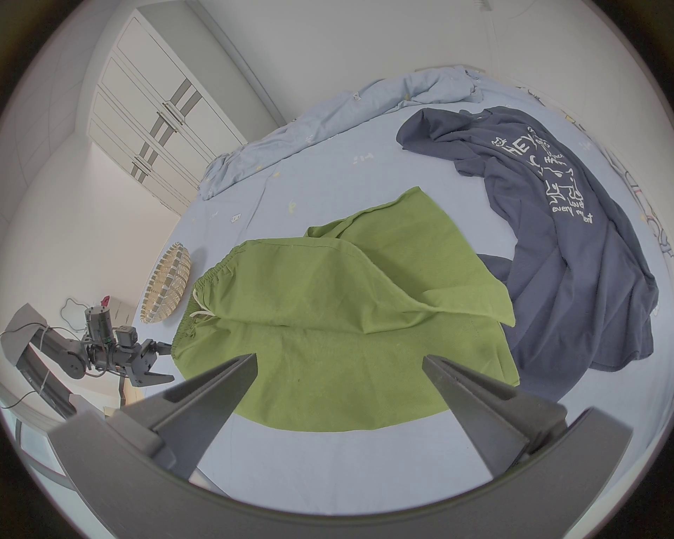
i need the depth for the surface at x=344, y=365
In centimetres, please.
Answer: 19.1 centimetres
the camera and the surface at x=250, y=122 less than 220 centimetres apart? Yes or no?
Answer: yes
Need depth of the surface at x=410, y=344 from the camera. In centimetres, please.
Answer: 17.2 centimetres
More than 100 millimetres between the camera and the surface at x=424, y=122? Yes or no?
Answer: yes
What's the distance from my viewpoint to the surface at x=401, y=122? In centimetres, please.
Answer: 41.7 centimetres
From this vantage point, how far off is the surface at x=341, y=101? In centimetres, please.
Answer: 52.7 centimetres
